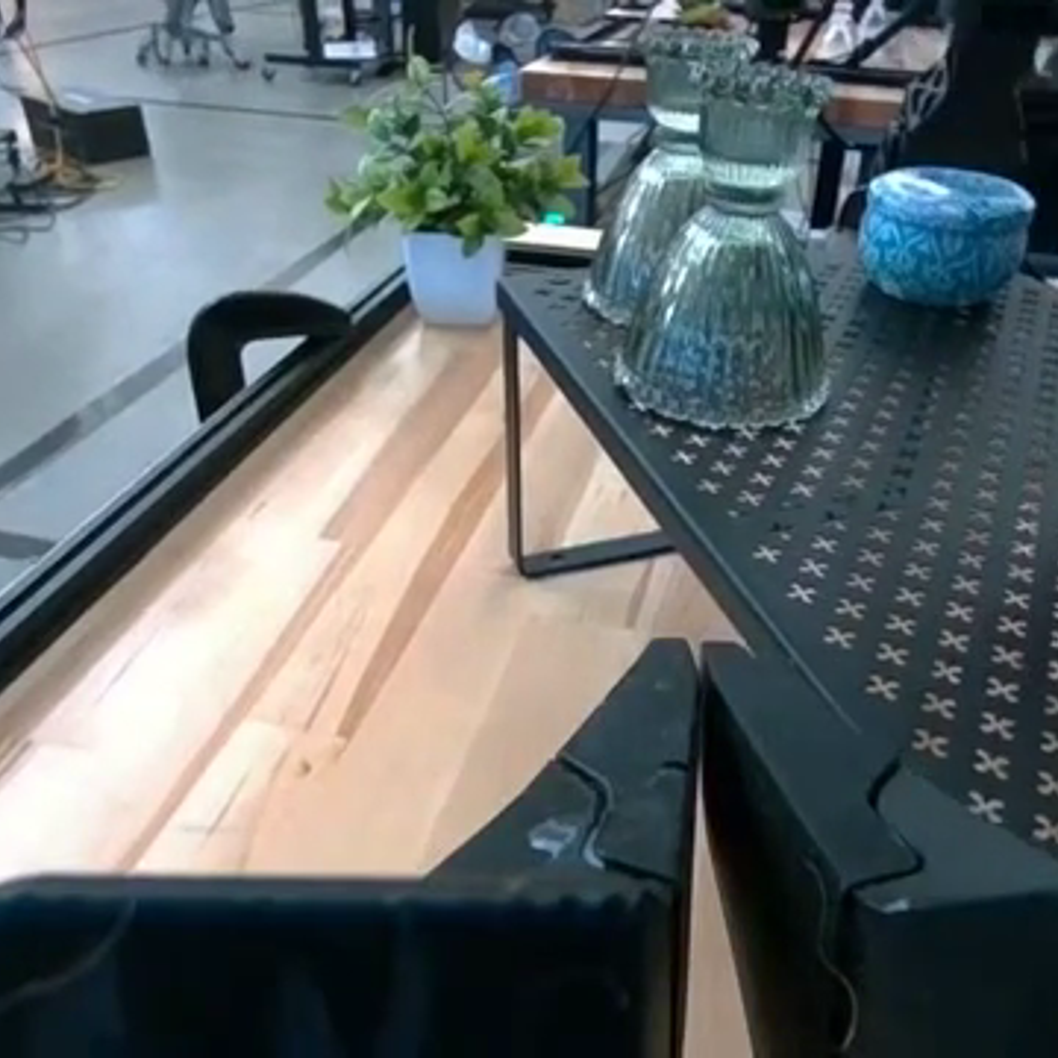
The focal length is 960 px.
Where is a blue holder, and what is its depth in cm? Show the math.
Location: (950, 239)
Opposite edges: (863, 223), (1023, 250)
Size in pixels = sqrt((1023 - 863)^2 + (250 - 223)^2) = 162 px
Physical size ≈ 6.0 cm
Distance from the camera = focal length * physical size / size in pixels = 960 * 6.0 / 162 = 35.6 cm
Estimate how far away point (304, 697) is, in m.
0.375
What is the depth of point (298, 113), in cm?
490.1
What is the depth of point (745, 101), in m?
0.257
